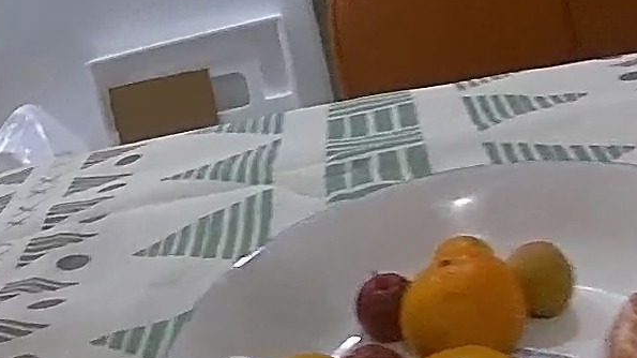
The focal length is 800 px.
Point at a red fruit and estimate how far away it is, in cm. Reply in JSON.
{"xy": [381, 296], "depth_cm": 28.4}
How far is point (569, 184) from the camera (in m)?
0.299
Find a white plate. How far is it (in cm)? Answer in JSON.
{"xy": [631, 228], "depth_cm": 27.8}
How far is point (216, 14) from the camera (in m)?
1.733
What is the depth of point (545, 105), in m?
0.460
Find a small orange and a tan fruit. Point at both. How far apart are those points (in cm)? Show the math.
Small orange: pixel (465, 301), depth: about 24.9 cm
Tan fruit: pixel (542, 267), depth: about 26.8 cm
Offset in the image plane: about 3.2 cm
Depth offset = 26.8 - 24.9 = 1.9 cm
Straight-line distance = sqrt(offset in the image plane^2 + depth offset^2) = sqrt(3.2^2 + 1.9^2) = 3.7 cm
